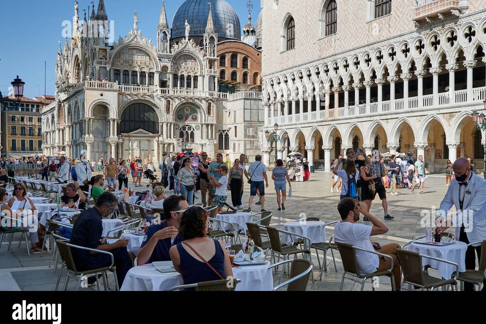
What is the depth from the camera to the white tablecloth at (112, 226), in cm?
769.1
